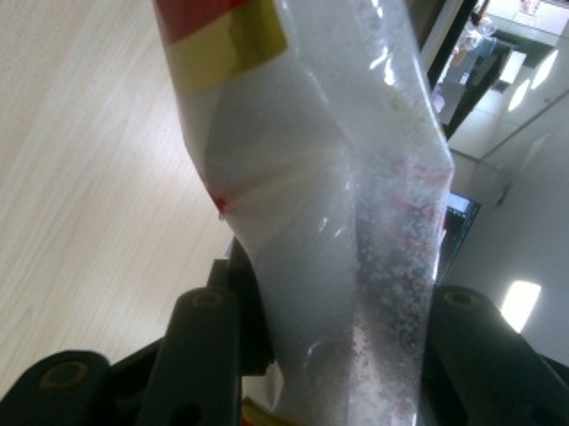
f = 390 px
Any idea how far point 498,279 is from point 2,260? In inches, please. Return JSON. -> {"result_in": 158.0}
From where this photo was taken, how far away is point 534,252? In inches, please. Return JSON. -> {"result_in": 129.8}
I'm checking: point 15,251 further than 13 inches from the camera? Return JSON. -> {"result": false}
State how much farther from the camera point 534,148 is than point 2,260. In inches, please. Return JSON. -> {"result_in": 140.8}
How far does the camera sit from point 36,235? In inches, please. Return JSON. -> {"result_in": 8.0}
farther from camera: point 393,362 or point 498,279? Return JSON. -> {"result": "point 498,279"}
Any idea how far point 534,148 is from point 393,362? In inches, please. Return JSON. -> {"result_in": 175.3}
